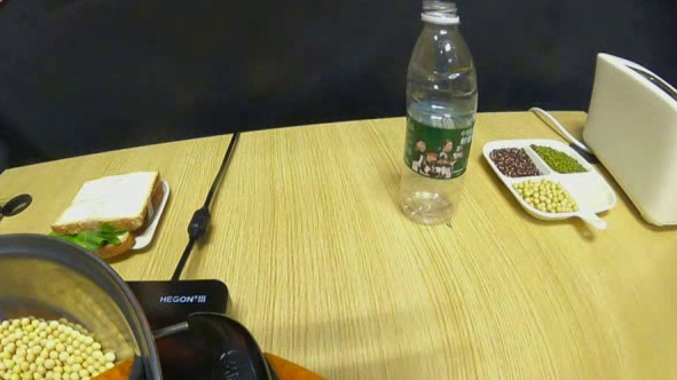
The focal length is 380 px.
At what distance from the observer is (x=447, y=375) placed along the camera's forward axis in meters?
0.228

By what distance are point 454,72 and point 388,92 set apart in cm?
35.2

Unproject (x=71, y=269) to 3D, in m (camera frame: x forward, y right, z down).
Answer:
(0.151, -0.136, 0.049)

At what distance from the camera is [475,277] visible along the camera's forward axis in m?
0.308

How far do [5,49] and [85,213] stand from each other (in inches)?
17.89

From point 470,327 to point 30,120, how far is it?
0.773m

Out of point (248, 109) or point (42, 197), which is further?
point (248, 109)

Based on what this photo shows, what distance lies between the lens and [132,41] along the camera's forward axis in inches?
18.55

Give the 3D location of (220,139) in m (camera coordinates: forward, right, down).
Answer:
(0.540, -0.178, -0.090)

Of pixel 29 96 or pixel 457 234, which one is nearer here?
pixel 457 234

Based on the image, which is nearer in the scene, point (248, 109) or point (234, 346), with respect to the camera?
point (234, 346)

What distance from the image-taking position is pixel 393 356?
9.65 inches

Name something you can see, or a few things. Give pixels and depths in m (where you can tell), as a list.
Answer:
- clear plastic water bottle [438, 113]
- plate [152, 221]: 0.348 m
- black power cord [202, 214]

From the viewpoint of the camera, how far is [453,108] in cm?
29.2

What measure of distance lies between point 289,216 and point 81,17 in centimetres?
48.5

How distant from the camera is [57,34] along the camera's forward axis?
42.4 cm

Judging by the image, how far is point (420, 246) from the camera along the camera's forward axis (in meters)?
0.342

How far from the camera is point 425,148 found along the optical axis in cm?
32.1
